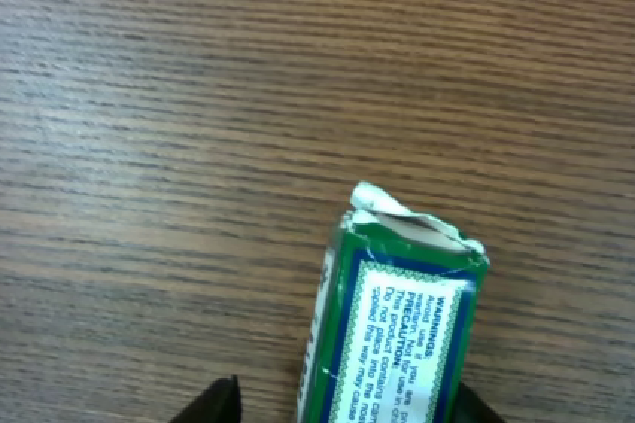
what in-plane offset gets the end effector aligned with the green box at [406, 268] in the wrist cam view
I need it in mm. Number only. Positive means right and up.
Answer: [11, 32]
